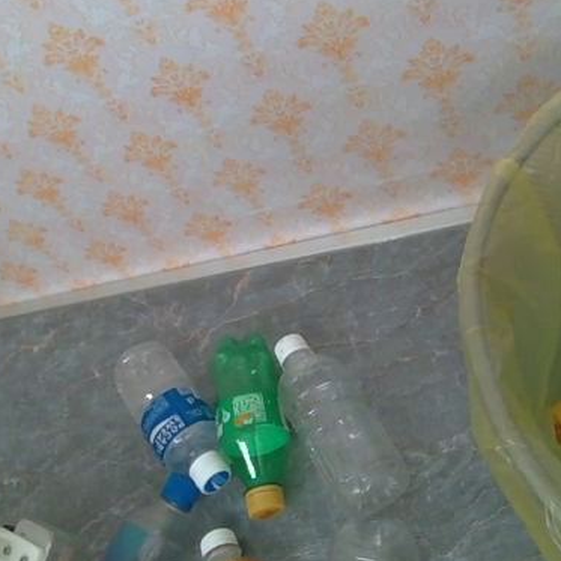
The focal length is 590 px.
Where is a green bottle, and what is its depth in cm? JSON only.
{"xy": [245, 372], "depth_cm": 52.4}
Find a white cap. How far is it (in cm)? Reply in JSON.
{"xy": [208, 470], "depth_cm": 49.4}
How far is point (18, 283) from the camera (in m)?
0.793
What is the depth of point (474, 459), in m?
0.457
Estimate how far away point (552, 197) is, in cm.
26.3
